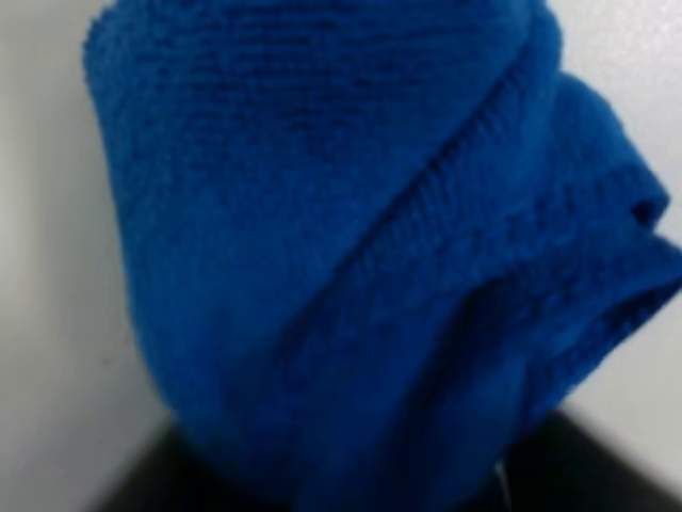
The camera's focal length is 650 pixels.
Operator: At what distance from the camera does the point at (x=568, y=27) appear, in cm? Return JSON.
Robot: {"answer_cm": 13.6}
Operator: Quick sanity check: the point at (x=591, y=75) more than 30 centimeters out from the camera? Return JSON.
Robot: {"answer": false}
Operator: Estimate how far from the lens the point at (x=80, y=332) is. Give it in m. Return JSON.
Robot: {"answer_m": 0.135}
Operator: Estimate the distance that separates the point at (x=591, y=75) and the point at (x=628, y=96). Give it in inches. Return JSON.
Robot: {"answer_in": 0.4}
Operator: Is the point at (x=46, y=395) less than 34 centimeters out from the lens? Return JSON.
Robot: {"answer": true}
